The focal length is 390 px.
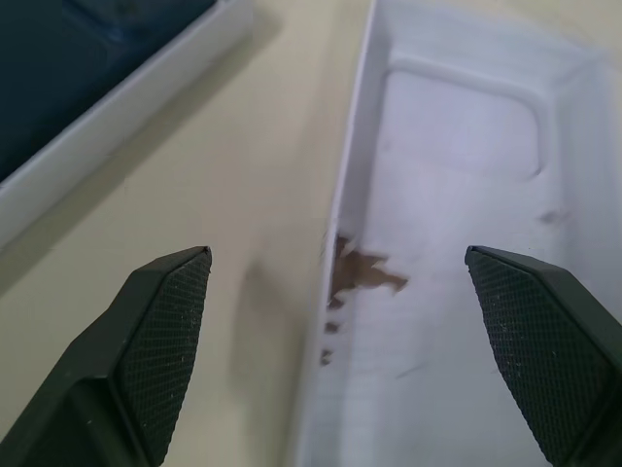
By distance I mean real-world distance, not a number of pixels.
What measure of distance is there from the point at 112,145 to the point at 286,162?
0.213ft

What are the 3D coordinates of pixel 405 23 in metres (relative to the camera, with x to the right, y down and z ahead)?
(0.050, -0.106, 0.192)

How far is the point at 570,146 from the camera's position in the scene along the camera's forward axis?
0.605 feet

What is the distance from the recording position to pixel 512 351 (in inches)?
3.19

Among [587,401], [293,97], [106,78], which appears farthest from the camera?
[293,97]

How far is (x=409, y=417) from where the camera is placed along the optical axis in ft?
0.413

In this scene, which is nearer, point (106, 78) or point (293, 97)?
point (106, 78)

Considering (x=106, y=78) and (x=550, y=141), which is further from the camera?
(x=550, y=141)

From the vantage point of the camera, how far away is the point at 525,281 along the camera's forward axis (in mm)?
77

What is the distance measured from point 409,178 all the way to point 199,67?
0.099 m

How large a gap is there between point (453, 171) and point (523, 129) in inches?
1.95

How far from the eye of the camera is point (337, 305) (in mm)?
136

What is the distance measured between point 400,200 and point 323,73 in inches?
2.73

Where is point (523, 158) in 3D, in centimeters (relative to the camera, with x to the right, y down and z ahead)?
(10.1, -3.5, 17.8)

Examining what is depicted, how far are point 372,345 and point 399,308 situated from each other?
1.7 cm

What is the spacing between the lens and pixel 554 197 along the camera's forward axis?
17.1cm

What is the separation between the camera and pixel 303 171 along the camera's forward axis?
0.505 feet

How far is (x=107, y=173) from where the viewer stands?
5.52 inches

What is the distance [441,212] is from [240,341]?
0.095 m

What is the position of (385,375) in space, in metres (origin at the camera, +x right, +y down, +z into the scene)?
(0.027, 0.049, 0.131)

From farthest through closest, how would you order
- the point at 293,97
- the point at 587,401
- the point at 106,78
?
the point at 293,97, the point at 106,78, the point at 587,401

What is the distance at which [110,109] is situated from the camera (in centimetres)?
12.7
